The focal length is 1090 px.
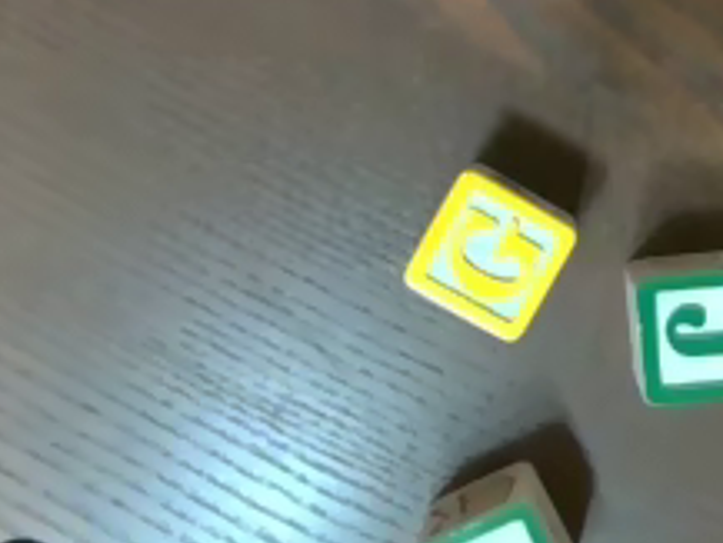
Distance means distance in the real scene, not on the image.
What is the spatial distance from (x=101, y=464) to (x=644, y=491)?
0.140 m

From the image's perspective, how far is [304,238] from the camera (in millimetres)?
282

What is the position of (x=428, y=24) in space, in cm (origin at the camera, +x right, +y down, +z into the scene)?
(1.7, -6.1, 26.9)

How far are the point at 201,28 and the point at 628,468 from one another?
155 millimetres

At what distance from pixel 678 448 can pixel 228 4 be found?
0.524 feet

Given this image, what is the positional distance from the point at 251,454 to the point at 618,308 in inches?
4.01

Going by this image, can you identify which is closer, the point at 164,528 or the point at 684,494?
the point at 684,494

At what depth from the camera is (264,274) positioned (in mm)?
285

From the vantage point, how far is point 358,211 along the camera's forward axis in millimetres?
279

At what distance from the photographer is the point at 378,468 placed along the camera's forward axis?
11.30 inches

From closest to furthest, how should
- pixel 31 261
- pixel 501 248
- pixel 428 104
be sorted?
pixel 501 248 < pixel 428 104 < pixel 31 261

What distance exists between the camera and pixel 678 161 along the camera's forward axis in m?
0.263

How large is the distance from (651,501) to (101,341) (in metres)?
0.147

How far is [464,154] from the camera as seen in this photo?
27.2cm

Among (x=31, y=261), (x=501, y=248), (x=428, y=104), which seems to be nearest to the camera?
(x=501, y=248)

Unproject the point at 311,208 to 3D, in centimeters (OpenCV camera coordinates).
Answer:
(-1.1, -1.6, 28.1)

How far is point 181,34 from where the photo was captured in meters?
0.280

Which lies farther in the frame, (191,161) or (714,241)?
(191,161)

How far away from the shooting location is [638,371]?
25.1 cm

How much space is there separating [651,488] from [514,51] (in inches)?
4.64

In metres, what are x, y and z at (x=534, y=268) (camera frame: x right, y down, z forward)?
(0.040, -0.001, 0.244)

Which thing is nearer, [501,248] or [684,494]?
[501,248]

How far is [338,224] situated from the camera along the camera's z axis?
280 millimetres
